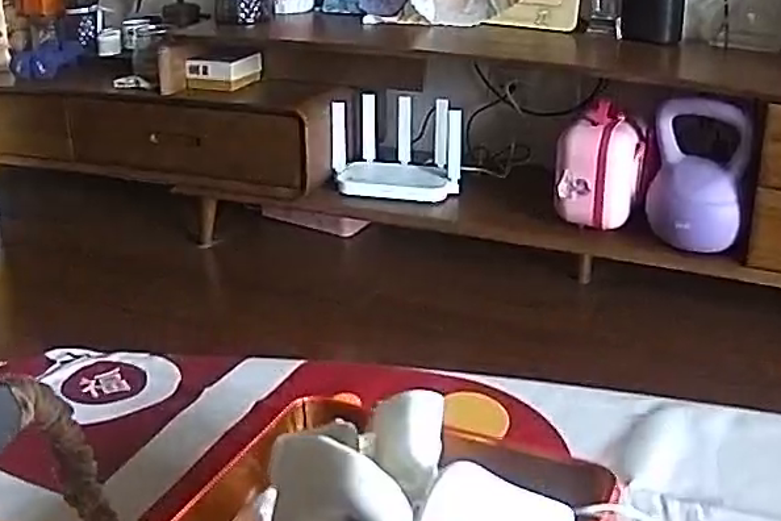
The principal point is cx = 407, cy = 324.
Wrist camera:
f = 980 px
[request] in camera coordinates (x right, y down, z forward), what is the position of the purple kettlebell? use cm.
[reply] (49.6, -20.2, 159.2)
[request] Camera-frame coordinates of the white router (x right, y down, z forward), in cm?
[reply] (-5.2, -26.9, 190.1)
